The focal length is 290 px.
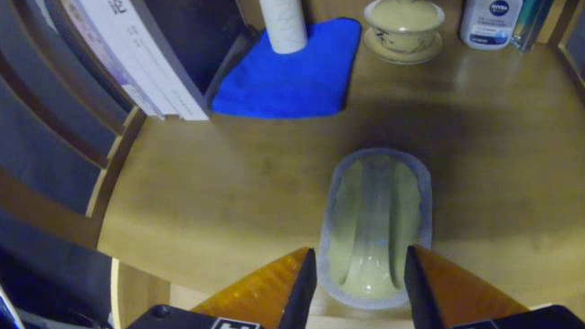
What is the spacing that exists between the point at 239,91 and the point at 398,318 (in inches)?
10.54

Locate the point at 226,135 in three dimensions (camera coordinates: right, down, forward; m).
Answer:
(-0.067, -0.032, 0.284)

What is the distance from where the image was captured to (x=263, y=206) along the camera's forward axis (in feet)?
0.773

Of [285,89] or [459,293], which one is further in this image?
[285,89]

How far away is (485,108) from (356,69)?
0.468 ft

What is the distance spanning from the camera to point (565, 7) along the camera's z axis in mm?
172

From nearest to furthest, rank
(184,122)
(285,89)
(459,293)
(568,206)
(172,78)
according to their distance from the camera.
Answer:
1. (459,293)
2. (568,206)
3. (172,78)
4. (285,89)
5. (184,122)

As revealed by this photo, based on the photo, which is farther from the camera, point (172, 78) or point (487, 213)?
point (172, 78)

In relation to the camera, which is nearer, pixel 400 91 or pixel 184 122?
pixel 400 91

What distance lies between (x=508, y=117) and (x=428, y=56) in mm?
112

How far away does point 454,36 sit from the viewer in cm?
28.1

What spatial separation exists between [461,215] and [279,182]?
0.483ft

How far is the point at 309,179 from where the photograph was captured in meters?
0.237

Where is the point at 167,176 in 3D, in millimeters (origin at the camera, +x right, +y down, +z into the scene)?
(-129, 17, 278)

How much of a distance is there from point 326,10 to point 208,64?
15.8cm

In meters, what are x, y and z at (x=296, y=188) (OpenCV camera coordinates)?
(0.002, 0.022, 0.236)

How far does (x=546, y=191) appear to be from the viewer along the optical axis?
16.9cm

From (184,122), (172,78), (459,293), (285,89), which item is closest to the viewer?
(459,293)

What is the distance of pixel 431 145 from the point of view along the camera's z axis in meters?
0.222

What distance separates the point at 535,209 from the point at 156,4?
0.366 meters

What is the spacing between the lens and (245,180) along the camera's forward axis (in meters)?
0.253

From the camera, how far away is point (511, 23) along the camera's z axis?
0.208 meters

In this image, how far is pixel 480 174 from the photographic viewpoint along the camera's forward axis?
0.645 ft
